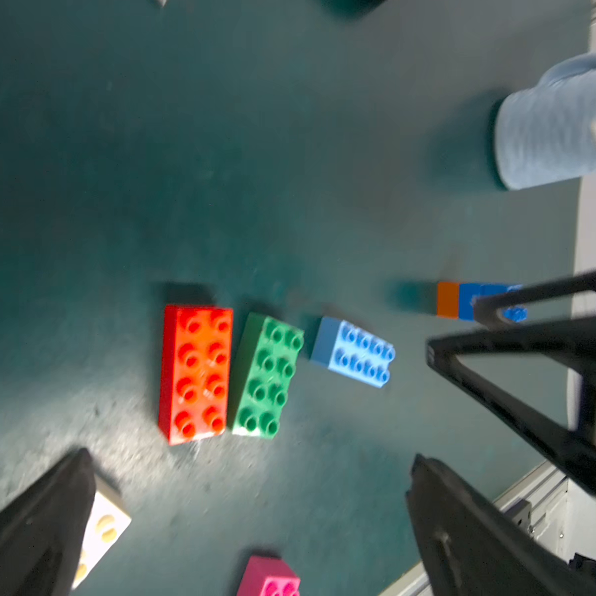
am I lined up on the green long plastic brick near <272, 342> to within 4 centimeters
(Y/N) Y.
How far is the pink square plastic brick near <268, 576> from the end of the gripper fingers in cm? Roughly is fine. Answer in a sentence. Distance is 16 centimeters.
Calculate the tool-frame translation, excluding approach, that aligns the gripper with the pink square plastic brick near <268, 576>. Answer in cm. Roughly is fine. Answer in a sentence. Shift 1 centimeter to the right and 15 centimeters down.
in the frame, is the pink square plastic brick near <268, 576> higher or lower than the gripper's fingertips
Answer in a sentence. In the frame, the pink square plastic brick near <268, 576> appears lower than the gripper's fingertips.
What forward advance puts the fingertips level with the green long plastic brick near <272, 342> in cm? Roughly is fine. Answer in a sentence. That'd be 10 centimeters.
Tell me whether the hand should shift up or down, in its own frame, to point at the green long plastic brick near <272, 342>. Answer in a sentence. To aim directly at the green long plastic brick near <272, 342>, the end effector must shift, in its own frame, down.
